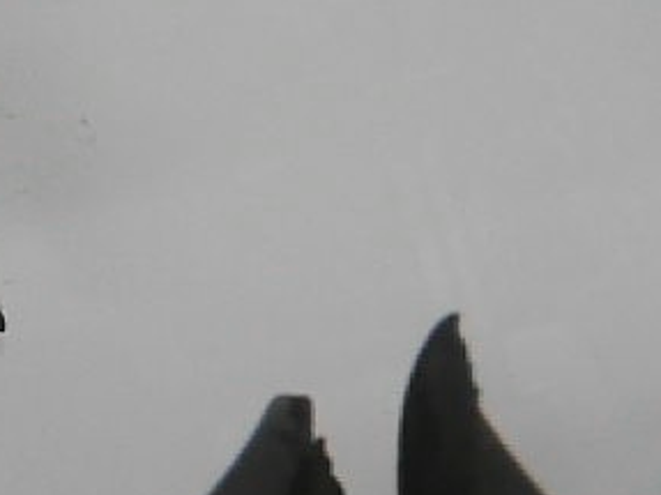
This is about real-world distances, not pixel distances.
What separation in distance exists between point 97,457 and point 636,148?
0.741 ft

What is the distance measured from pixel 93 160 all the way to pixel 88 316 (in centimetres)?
5.5

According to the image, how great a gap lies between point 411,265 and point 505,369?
0.062m

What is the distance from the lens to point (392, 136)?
0.390 meters

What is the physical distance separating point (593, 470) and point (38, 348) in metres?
0.229

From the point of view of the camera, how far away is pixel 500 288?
0.424m

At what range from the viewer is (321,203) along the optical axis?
1.288 ft

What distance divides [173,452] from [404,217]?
0.118 m

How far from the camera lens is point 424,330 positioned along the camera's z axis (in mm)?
422

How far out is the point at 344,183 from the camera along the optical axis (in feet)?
1.286

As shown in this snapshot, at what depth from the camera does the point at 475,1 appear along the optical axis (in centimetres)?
38.1

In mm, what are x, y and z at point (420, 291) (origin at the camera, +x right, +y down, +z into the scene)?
(33, 16, 415)

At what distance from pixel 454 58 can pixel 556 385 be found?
14.2 cm

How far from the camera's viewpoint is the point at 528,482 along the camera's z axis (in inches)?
4.03

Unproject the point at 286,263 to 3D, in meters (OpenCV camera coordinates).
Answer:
(-0.015, 0.006, 0.397)

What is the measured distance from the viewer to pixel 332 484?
0.117 meters

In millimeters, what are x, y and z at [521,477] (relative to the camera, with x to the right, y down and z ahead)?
(17, 21, 102)

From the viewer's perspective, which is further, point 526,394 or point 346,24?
point 526,394

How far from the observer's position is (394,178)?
1.300 feet

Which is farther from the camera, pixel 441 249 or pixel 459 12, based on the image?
pixel 441 249

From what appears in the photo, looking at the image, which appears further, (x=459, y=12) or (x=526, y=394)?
(x=526, y=394)

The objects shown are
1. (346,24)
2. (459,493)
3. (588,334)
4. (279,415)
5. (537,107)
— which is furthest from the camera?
(588,334)

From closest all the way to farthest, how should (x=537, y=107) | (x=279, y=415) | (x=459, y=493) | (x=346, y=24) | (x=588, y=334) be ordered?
(x=459, y=493), (x=279, y=415), (x=346, y=24), (x=537, y=107), (x=588, y=334)
